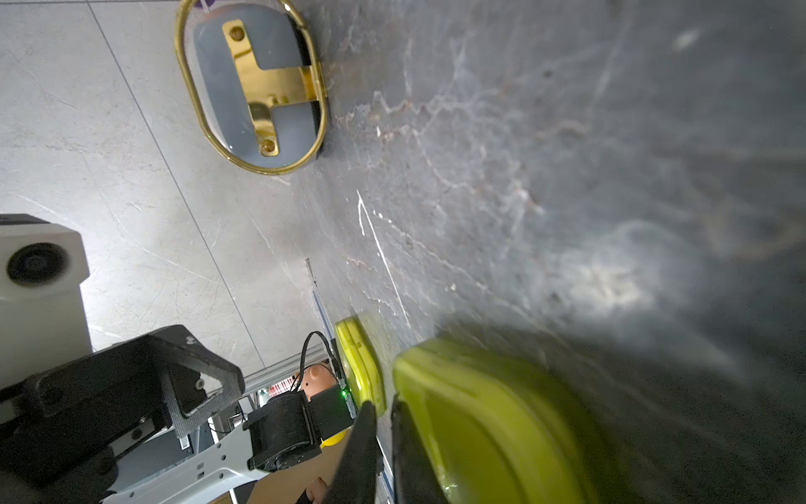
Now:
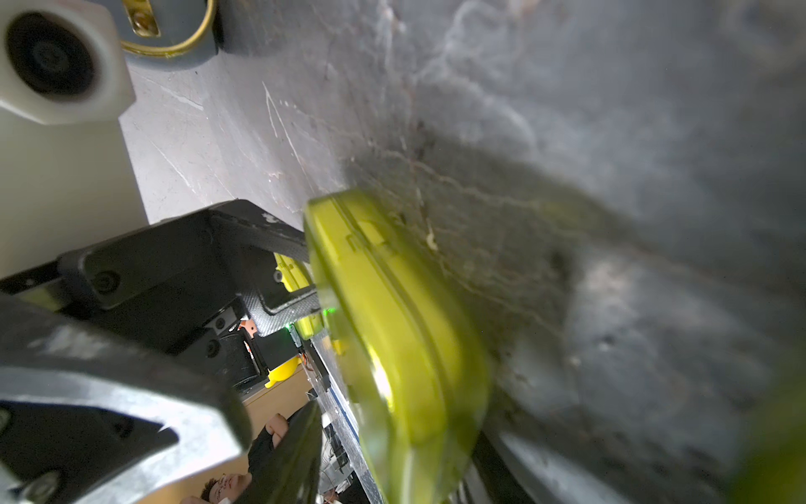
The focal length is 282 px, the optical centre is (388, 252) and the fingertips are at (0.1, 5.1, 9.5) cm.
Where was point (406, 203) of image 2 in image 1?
[522, 356]
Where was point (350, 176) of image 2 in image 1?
[447, 300]
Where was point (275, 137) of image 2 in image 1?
[361, 234]
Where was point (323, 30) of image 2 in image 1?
[435, 179]
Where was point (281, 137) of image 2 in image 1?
[369, 237]
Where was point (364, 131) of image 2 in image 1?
[473, 272]
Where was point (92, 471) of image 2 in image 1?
out of view
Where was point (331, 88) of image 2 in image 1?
[437, 224]
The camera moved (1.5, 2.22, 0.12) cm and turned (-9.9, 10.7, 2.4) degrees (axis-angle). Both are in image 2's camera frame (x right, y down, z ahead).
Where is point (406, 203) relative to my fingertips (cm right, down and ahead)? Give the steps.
Same point in image 1: (522, 356)
Lens distortion: small, but non-square pixels can throw off triangulation
Depth by eye ≈ 7.6 cm
Right of the camera = (x - centre x) × depth / focal length = (406 - 388) × 7.6 / 282 = 0.5 cm
Down from the camera = (y - centre y) × depth / focal length = (203 - 252) × 7.6 / 282 = -1.3 cm
Offset = (right, down, depth) - fingertips = (0.5, -1.3, 7.6) - (0.1, 5.1, 9.5) = (0.4, -6.4, -1.9) cm
Between the fingers? no
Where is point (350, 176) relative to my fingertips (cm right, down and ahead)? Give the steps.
Same point in image 1: (447, 300)
Lens distortion: small, but non-square pixels can throw off triangulation
Depth by eye ≈ 9.6 cm
Right of the camera ≈ -1.3 cm
Down from the camera ≈ -2.4 cm
Offset = (right, down, depth) - fingertips = (-1.3, -2.4, 9.6) - (0.1, 5.1, 9.5) = (-1.4, -7.5, 0.1) cm
Between the fingers? no
